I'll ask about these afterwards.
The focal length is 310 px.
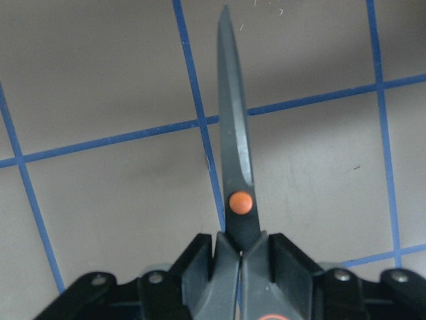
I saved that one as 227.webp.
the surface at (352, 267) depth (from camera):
44.3 centimetres.
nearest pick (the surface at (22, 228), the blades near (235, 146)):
The blades near (235, 146).
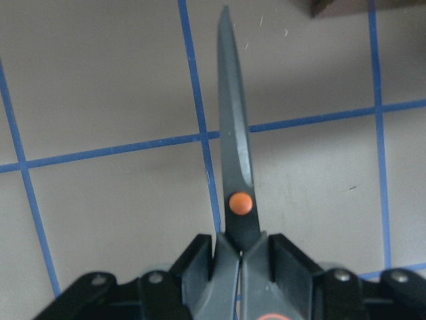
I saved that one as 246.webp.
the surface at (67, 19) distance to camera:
38.5 centimetres.
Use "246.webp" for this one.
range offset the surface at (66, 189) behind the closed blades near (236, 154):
27.9 centimetres.
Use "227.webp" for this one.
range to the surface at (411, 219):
43.8 centimetres.
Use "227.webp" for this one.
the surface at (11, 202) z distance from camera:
40.5 centimetres.
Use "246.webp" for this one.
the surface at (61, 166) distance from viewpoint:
40.9 centimetres.
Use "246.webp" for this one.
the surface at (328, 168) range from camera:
42.9 centimetres.
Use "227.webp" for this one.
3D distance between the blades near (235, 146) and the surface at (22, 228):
39.6 centimetres.
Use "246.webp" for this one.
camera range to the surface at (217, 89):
40.7 centimetres.
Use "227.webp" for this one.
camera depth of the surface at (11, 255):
41.4 centimetres.
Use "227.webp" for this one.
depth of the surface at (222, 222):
42.3 centimetres.
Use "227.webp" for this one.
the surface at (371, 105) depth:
41.4 centimetres.
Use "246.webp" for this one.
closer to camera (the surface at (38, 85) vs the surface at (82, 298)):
The surface at (82, 298).
